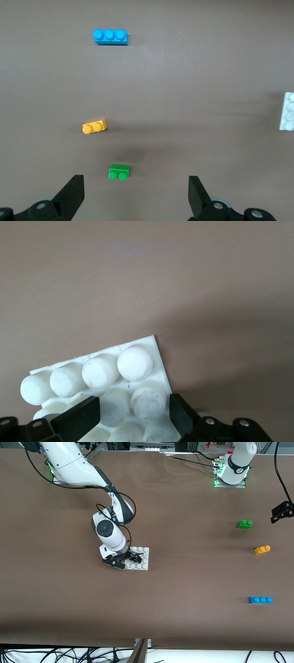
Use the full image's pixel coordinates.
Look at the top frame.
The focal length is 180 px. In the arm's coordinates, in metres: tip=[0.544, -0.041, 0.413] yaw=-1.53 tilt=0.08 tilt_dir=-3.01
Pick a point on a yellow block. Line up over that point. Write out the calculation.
Yellow block: at (94, 126)
Going straight down, the gripper lands at: (144, 110)
Offset right in the picture ≈ -0.150 m
Offset up in the picture ≈ -0.037 m
Picture right, in the arm's axes = (cos(yaw), sin(yaw)) = (cos(-1.53), sin(-1.53)) = (0.041, -0.999)
Picture up, in the arm's axes = (-sin(yaw), cos(yaw)) = (0.999, 0.041)
Move = offset right × picture right + offset up × picture up = -0.150 × (0.041, -0.999) + (-0.037) × (0.999, 0.041) = (-0.043, 0.148) m
Goal = tip + move = (0.544, -0.041) + (-0.043, 0.148) = (0.501, 0.107) m
Distance to move = √((-0.043)² + 0.148²) = 0.154 m
Lined up already (within 0.02 m)? 0.154 ≥ 0.02, so no
